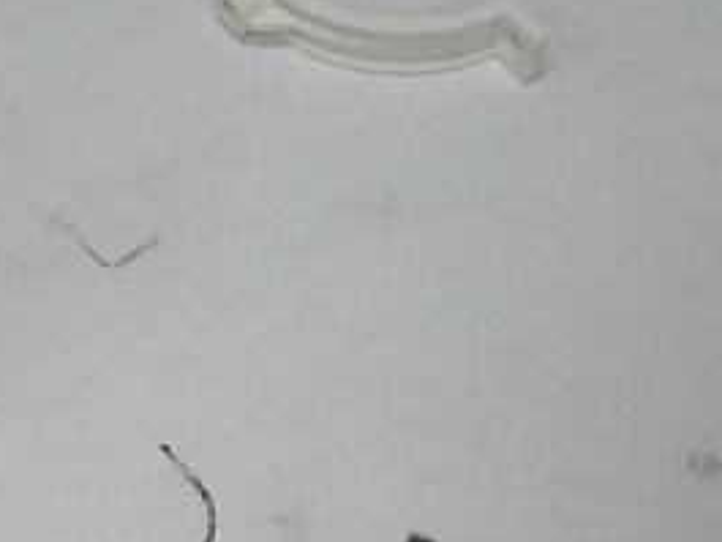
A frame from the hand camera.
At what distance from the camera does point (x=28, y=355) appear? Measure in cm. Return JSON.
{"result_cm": 38.2}
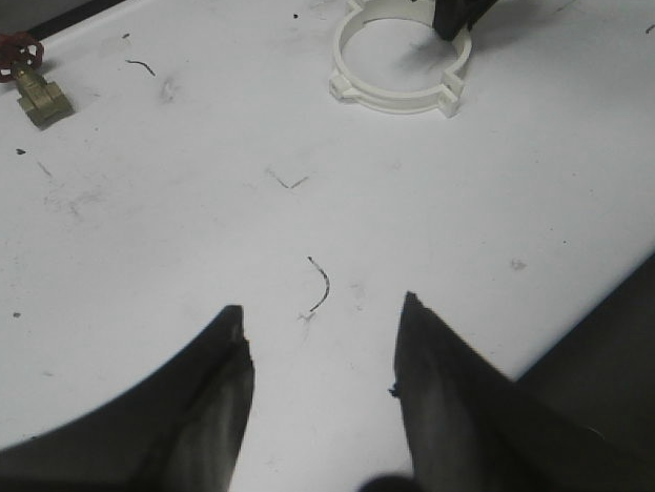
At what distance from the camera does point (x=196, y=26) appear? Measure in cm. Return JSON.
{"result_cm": 48.6}
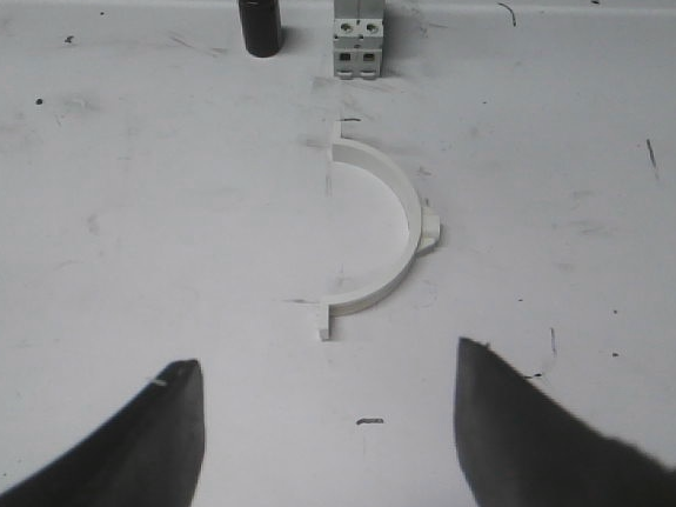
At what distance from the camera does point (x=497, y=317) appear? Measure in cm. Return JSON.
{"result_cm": 35.7}
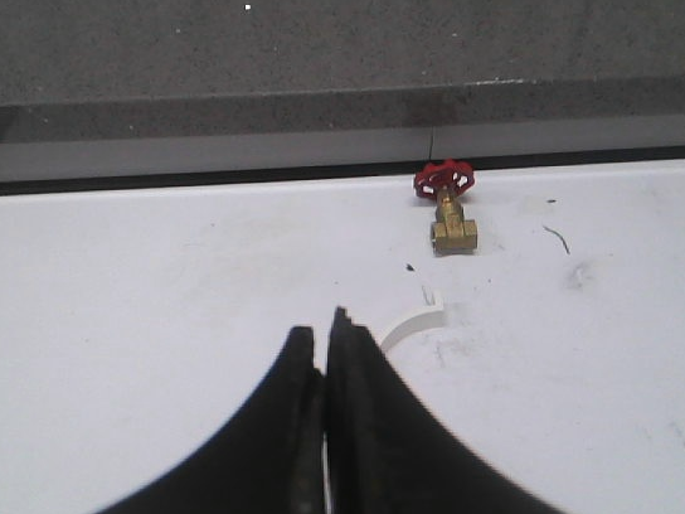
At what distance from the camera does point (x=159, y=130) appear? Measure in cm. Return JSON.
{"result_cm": 52.2}
